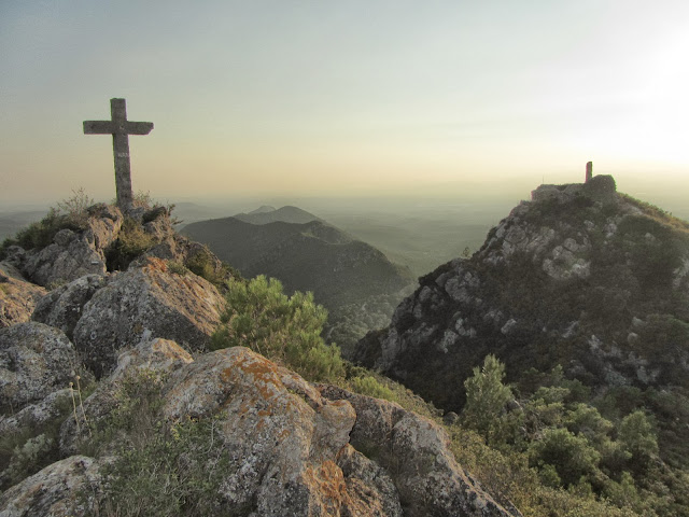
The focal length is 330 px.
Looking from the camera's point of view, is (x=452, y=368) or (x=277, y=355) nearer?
(x=277, y=355)

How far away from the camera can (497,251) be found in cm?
5456

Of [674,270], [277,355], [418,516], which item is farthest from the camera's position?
[674,270]

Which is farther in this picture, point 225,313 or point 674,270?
point 674,270

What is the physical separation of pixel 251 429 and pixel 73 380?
4.62m

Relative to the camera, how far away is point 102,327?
7520 millimetres

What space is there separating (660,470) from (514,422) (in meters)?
10.9

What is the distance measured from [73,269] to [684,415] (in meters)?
43.7

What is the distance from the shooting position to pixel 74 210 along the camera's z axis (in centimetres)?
1438

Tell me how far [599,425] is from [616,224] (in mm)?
33712

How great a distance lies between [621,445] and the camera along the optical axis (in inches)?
814

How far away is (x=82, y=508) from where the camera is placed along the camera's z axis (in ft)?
10.4

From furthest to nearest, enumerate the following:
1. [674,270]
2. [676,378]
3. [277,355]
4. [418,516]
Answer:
[674,270], [676,378], [277,355], [418,516]

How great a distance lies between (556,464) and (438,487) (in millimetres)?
13955

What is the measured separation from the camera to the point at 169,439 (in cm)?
406

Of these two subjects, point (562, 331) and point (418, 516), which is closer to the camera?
point (418, 516)

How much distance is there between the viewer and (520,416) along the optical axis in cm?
1947

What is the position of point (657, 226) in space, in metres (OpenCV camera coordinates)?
(39.75, -4.04, 41.44)

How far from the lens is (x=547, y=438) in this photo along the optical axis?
621 inches

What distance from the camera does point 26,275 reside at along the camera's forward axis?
12266 mm

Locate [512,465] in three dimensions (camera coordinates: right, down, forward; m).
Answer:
(4.93, 6.07, 9.55)

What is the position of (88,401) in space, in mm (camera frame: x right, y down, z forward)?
(-3811, 2126, 4859)

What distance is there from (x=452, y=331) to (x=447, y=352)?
355cm
